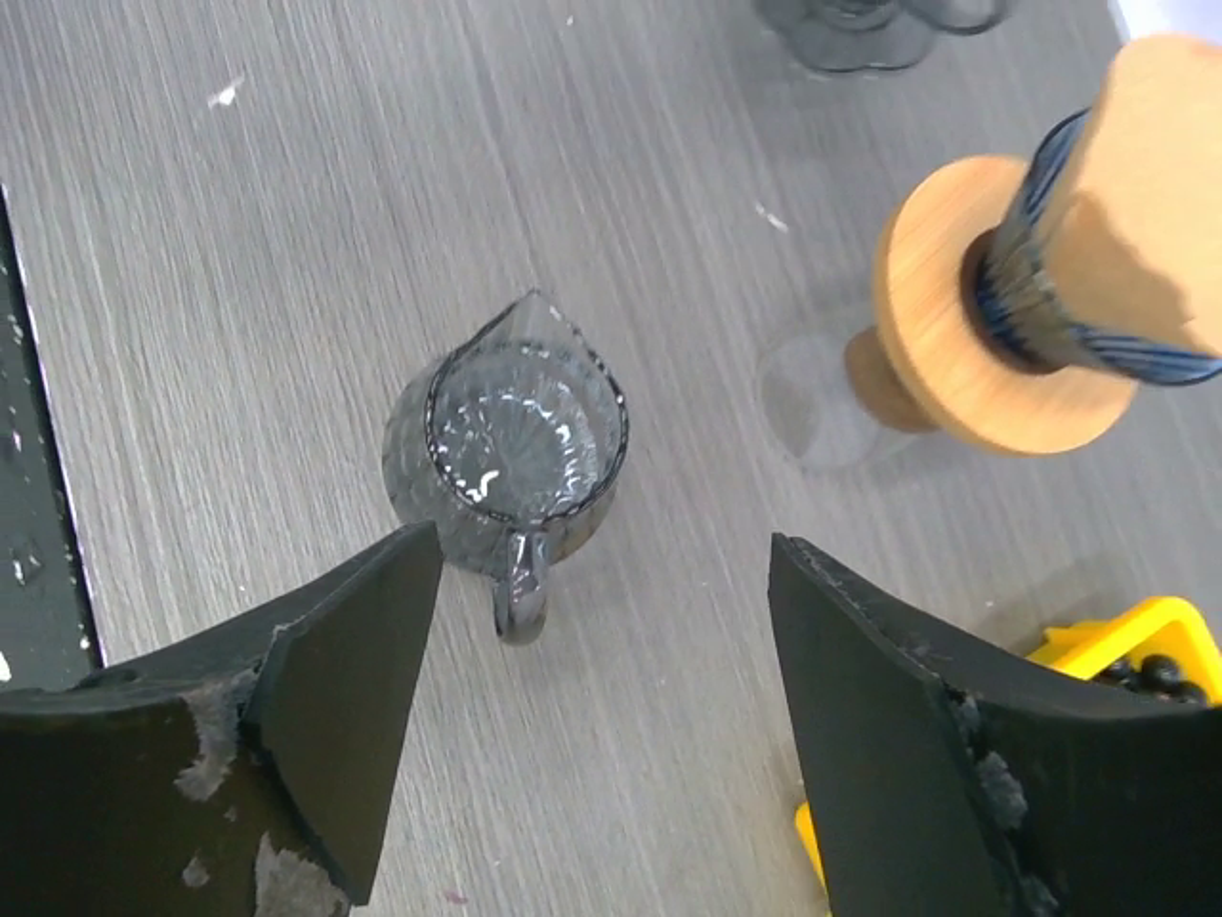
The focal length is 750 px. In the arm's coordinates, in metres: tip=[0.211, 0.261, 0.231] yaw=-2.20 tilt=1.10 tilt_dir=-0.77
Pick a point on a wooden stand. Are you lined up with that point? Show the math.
Wooden stand: pixel (1135, 211)
Going straight down, the gripper lands at: (507, 580)
Offset right in the picture ≈ 0.144 m
Offset up in the picture ≈ 0.094 m
Picture right, in the arm's axes = (cos(yaw), sin(yaw)) = (cos(-2.20), sin(-2.20)) = (-0.589, -0.808)
Picture up, in the arm's axes = (-sin(yaw), cos(yaw)) = (0.808, -0.589)
Move = offset right * picture right + offset up * picture up = 0.144 * (-0.589, -0.808) + 0.094 * (0.808, -0.589) = (-0.009, -0.172) m
Goal = tip + move = (0.211, 0.261) + (-0.009, -0.172) = (0.202, 0.089) m
Length of the move = sqrt((-0.009)^2 + (-0.172)^2) = 0.172 m
Lined up (within 0.02 m)? 0.172 >= 0.02, so no
